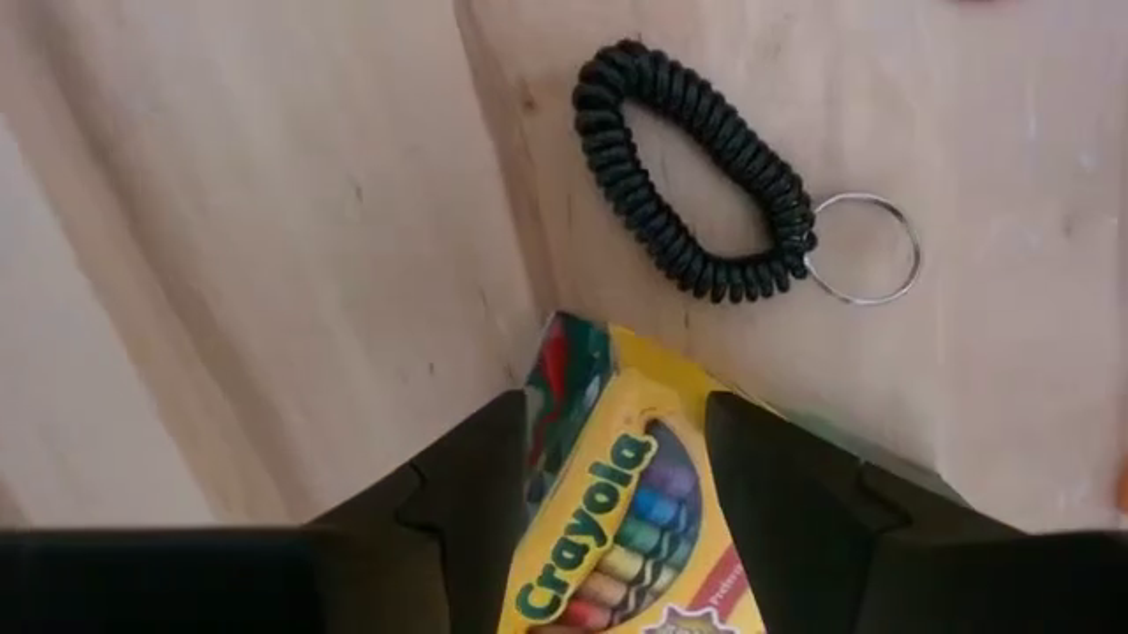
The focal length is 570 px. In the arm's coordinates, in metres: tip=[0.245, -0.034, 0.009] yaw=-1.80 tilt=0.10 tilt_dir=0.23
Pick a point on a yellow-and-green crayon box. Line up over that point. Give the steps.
Yellow-and-green crayon box: at (615, 511)
Where the gripper would land: (621, 421)
Error right in the picture ≈ -0.001 m
Error up in the picture ≈ -0.019 m
Picture right, in the arm's axes = (cos(yaw), sin(yaw)) = (cos(-1.80), sin(-1.80)) = (-0.227, -0.974)
Picture up, in the arm's axes = (-sin(yaw), cos(yaw)) = (0.974, -0.227)
Move = error right * picture right + error up * picture up = -0.001 * (-0.227, -0.974) + (-0.019) * (0.974, -0.227) = (-0.018, 0.005) m
Goal = tip + move = (0.245, -0.034) + (-0.018, 0.005) = (0.227, -0.029) m
Length of the move = sqrt((-0.018)^2 + 0.005^2) = 0.019 m
Lined up before the move (within 0.02 m)? 0.019 < 0.02, so yes
